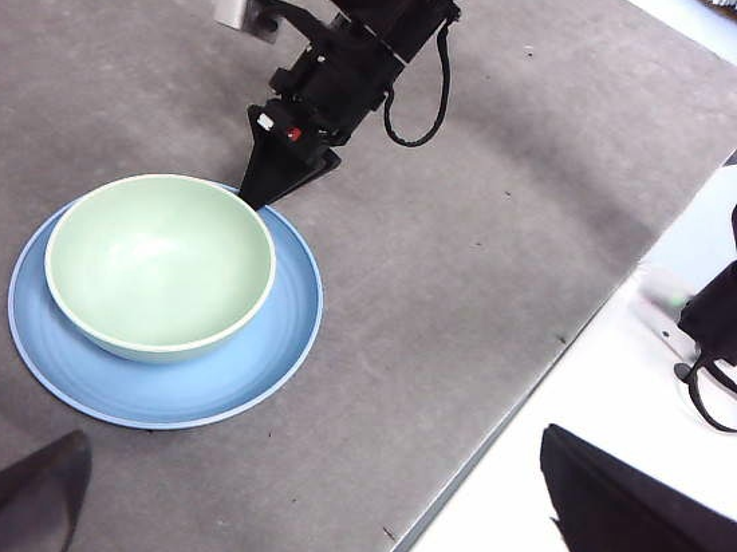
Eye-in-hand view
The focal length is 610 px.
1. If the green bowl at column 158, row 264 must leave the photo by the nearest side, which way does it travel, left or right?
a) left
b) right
a)
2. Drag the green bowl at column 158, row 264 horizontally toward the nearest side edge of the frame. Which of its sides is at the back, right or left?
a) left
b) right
b)
